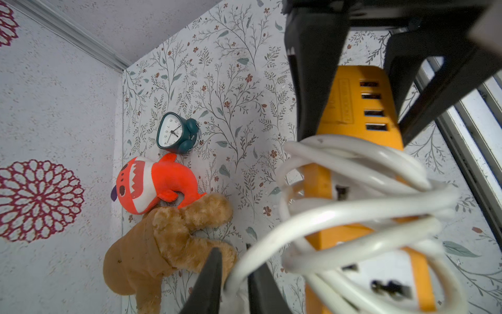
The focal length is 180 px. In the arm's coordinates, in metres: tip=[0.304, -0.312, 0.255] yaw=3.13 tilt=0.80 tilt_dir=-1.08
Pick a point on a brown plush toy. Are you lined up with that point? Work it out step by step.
Brown plush toy: pixel (157, 249)
Where the gripper would land if lowered vertically: (302, 213)
Error right in the image: about -0.223 m
Error up in the image: about -0.053 m
Image right, in the arm's axes = (cos(yaw), sin(yaw)) = (cos(3.13), sin(3.13)) = (-1.000, 0.012)
Image up, in the arm's axes = (-sin(yaw), cos(yaw)) = (-0.012, -1.000)
Move = error right * image right + error up * image up = -0.223 * (-1.000, 0.012) + (-0.053) * (-0.012, -1.000) = (0.224, 0.050) m
Goal = tip + move = (0.304, -0.312) + (0.224, 0.050) = (0.528, -0.262) m
Length of the move = sqrt(0.224^2 + 0.050^2) = 0.230 m
Lined up (within 0.02 m)? 0.230 >= 0.02, so no
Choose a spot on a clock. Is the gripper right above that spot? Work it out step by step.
Clock: pixel (178, 133)
Where the gripper would land if lowered vertically: (302, 213)
Error right in the image: about -0.256 m
Error up in the image: about 0.164 m
Image right, in the arm's axes = (cos(yaw), sin(yaw)) = (cos(3.13), sin(3.13)) = (-1.000, 0.012)
Image up, in the arm's axes = (-sin(yaw), cos(yaw)) = (-0.012, -1.000)
Move = error right * image right + error up * image up = -0.256 * (-1.000, 0.012) + 0.164 * (-0.012, -1.000) = (0.254, -0.167) m
Goal = tip + move = (0.304, -0.312) + (0.254, -0.167) = (0.558, -0.479) m
Length of the move = sqrt(0.254^2 + (-0.167)^2) = 0.304 m
Lined up (within 0.02 m)? 0.304 >= 0.02, so no
